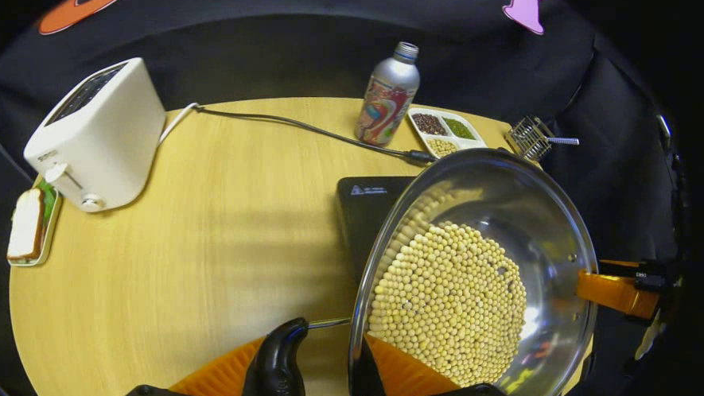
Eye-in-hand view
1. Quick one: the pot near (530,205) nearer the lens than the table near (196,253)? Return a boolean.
True
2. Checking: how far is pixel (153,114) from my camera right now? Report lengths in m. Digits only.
0.277
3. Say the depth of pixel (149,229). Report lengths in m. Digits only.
0.235
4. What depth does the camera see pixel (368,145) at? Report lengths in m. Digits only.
0.370
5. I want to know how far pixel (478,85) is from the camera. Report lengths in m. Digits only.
0.530
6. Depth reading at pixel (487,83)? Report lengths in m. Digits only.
0.524
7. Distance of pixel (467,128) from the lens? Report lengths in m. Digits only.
0.455
